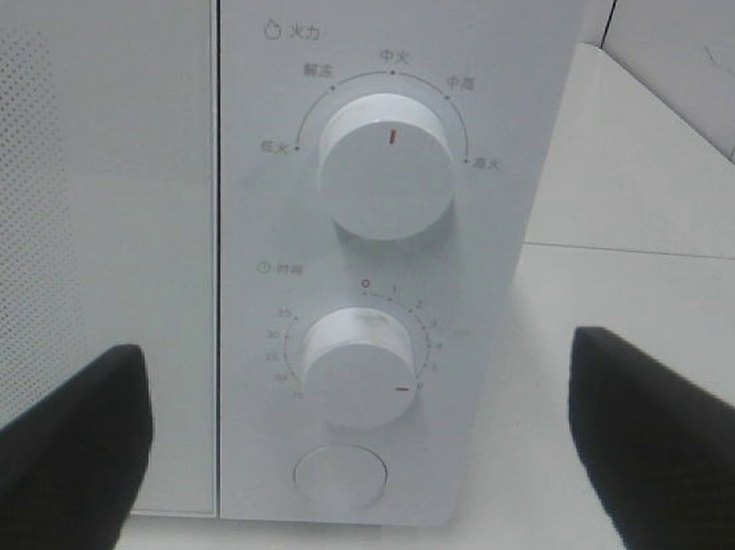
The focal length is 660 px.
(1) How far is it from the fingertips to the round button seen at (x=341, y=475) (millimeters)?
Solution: Approximately 153 mm.
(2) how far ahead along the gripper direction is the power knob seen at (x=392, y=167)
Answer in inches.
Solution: About 2.8 in, forward only.
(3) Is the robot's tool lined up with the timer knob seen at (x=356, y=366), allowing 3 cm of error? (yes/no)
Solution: No
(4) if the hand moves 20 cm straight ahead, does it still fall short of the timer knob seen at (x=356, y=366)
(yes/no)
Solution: No
